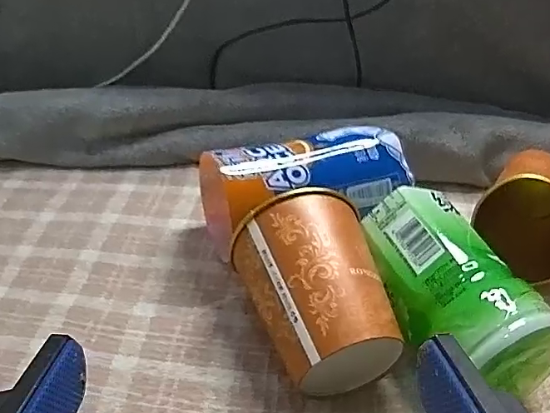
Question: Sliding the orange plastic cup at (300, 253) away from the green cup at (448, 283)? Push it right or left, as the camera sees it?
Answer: Left

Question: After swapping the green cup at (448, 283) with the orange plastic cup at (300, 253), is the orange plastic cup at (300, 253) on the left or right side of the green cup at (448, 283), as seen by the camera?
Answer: Right

